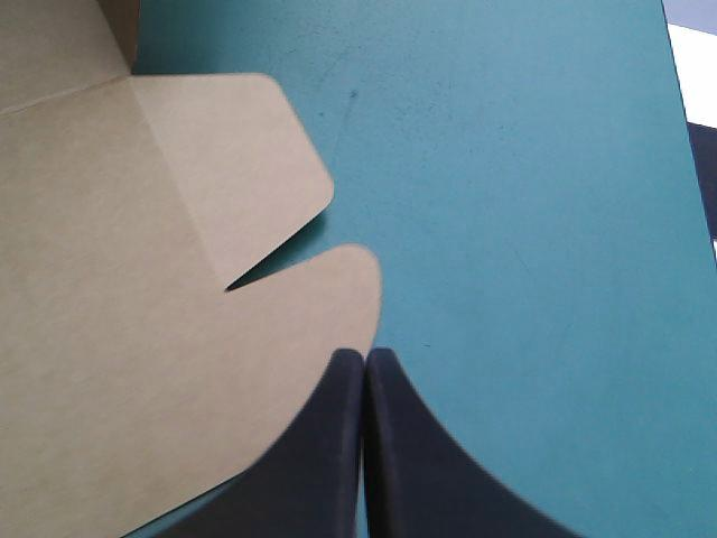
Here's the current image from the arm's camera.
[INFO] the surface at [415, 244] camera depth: 40.9 centimeters
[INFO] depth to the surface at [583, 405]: 36.9 centimeters
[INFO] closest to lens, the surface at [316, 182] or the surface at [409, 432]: The surface at [409, 432]
